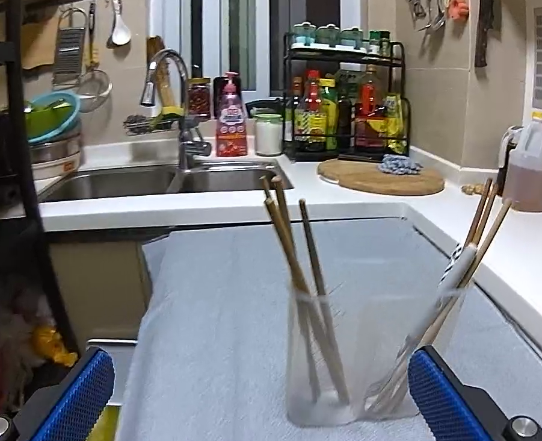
**Question:** Could you estimate how far the holder near (358, 358) is from the camera? Give it in m. Just the number.
**Answer:** 0.290

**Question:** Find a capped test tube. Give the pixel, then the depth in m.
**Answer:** no capped test tube in this image

